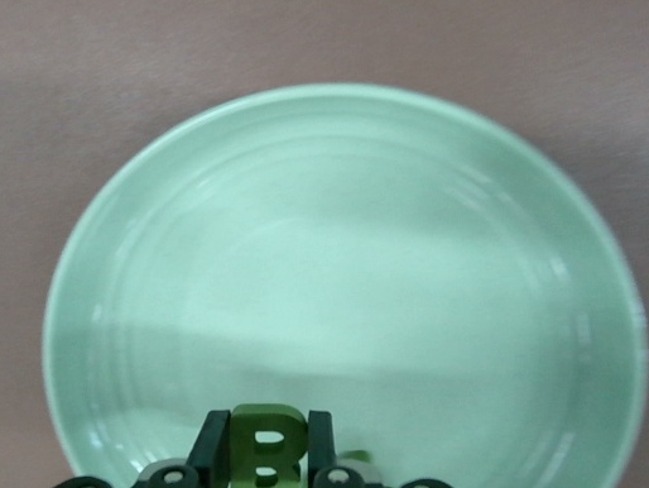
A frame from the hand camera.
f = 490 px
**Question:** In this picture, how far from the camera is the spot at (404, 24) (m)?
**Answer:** 0.164 meters

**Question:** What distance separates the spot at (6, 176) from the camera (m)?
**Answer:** 0.178 meters

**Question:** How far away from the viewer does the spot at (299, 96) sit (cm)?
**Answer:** 14.2 centimeters

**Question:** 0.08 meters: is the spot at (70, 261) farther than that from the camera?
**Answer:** yes

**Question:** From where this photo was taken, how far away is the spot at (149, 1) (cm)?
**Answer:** 16.5 centimeters

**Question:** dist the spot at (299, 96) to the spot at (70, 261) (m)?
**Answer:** 0.091 meters

